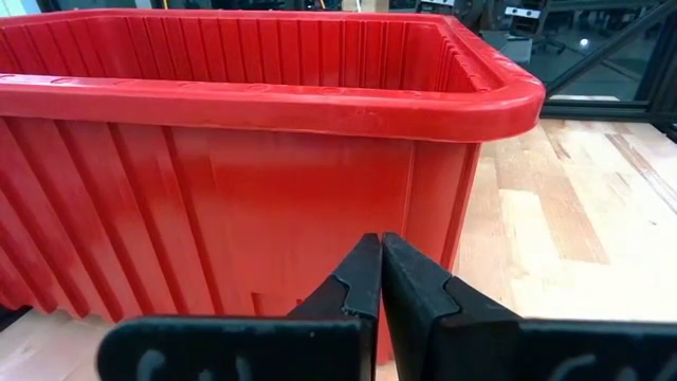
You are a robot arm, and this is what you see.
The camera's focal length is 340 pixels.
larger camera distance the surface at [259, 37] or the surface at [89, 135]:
The surface at [259, 37]
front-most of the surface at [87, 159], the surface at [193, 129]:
The surface at [193, 129]
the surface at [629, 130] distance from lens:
610 millimetres
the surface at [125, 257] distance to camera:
226 millimetres
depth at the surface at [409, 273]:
77 millimetres
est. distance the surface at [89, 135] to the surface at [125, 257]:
92 millimetres
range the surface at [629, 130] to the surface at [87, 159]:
789 millimetres
